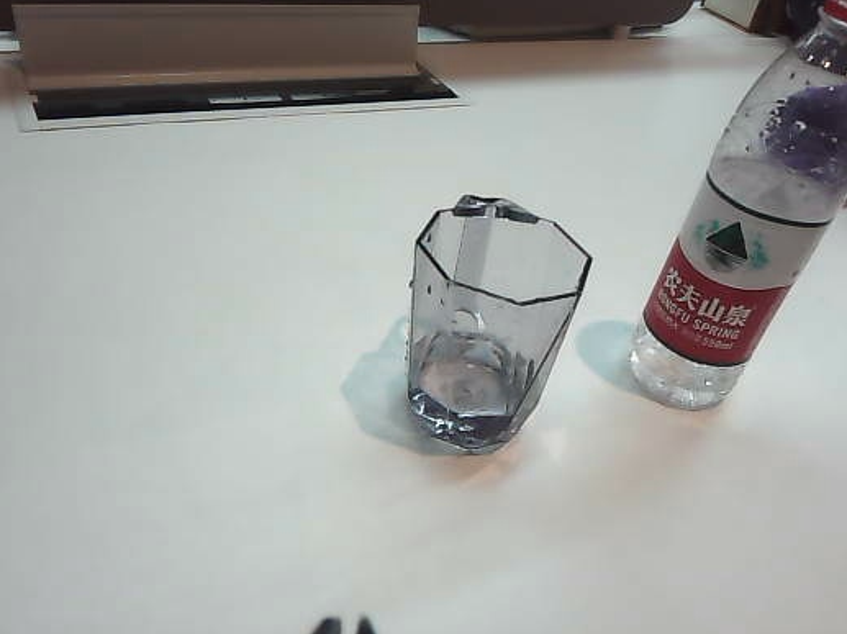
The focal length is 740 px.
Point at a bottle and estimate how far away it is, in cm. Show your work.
Position in the image: (759, 217)
Edges: (712, 152), (835, 219)
Size in the image = √((835 - 712)² + (219 - 152)²) = 140 px
True size ≈ 6.5 cm
Distance from the camera = focal length × true size / size in the image = 740 × 6.5 / 140 = 34.4 cm
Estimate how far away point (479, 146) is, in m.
0.657
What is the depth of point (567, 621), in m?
0.316
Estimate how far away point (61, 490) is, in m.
0.329
